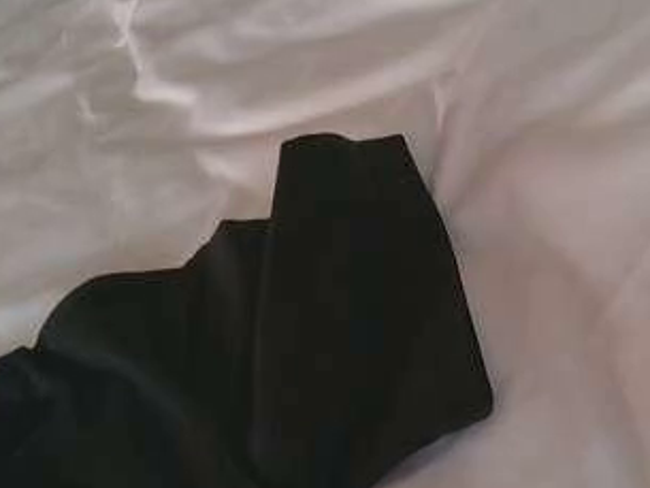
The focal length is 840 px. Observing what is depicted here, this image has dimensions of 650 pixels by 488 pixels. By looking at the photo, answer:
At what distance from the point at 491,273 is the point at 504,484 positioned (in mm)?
91

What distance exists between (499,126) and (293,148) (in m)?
0.099

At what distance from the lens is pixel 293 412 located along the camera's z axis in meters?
0.316

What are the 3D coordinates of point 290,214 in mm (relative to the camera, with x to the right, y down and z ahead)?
(-14, -12, 381)

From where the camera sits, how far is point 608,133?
320 millimetres

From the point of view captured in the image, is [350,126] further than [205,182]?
No

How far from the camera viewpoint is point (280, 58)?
1.951 ft

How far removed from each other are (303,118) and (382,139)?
0.127 metres

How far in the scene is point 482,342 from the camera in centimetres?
30.3

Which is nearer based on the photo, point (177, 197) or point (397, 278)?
point (397, 278)

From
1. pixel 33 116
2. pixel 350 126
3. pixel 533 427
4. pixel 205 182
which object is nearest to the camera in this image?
pixel 533 427

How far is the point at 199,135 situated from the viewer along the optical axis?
601 millimetres

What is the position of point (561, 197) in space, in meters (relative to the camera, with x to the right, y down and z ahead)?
(0.092, -0.018, 0.318)

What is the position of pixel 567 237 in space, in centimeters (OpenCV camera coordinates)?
(9.0, -0.2, 30.4)

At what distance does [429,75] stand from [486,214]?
0.134 meters

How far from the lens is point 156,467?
1.232 ft

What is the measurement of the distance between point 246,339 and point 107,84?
440 millimetres

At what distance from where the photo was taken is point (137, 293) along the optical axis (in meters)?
0.481

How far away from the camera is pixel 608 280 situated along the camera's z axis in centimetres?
27.9

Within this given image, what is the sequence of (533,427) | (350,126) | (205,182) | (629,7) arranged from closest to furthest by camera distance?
(533,427), (629,7), (350,126), (205,182)

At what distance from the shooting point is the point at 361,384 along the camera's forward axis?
1.027 feet

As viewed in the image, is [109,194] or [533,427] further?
[109,194]

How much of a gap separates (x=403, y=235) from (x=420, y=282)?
0.028m
